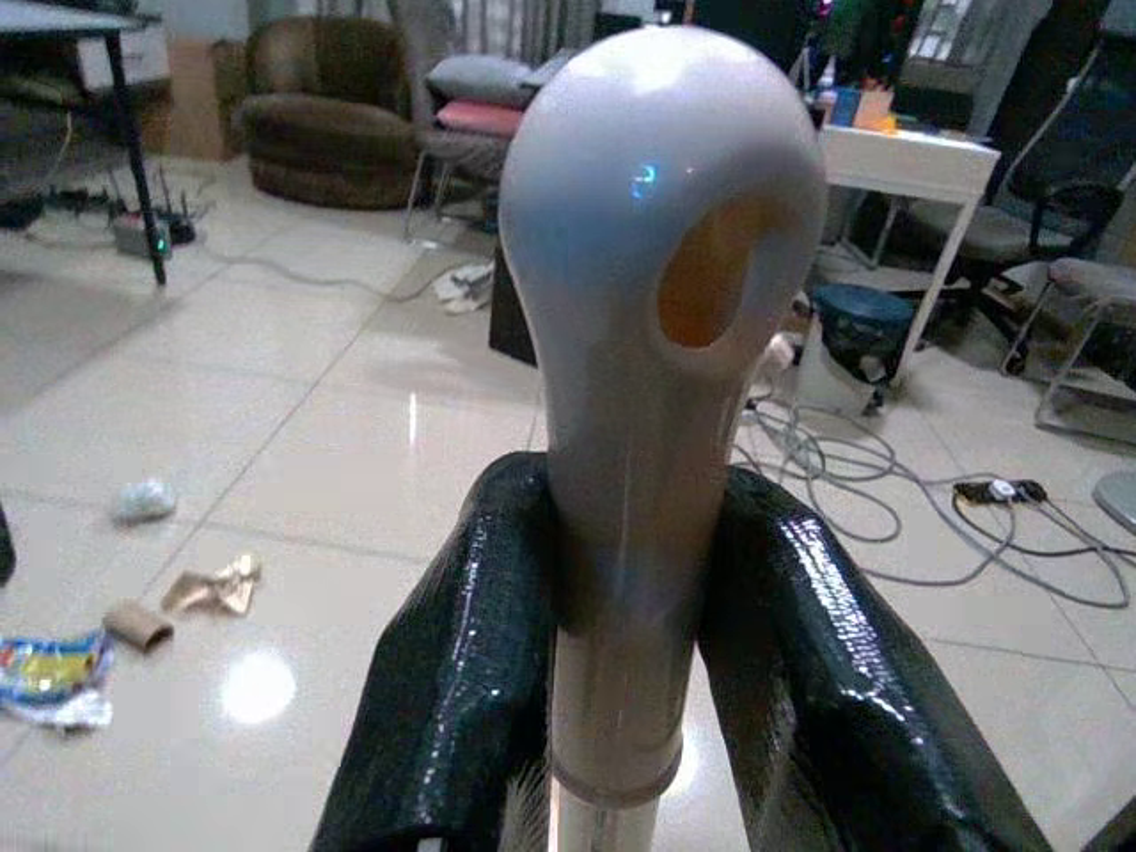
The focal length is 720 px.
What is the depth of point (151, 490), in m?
1.216
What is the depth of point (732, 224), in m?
0.063
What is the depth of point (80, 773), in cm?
84.9
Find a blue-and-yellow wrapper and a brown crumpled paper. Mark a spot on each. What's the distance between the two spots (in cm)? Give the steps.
Blue-and-yellow wrapper: at (50, 673), depth ≈ 93.5 cm
Brown crumpled paper: at (213, 583), depth ≈ 110.4 cm
Difference across the image ≈ 14.7 cm
Depth difference = 110.4 - 93.5 = 16.9 cm
Total distance = sqrt(difference across the image^2 + depth difference^2) = sqrt(14.7^2 + 16.9^2) = 22.4 cm
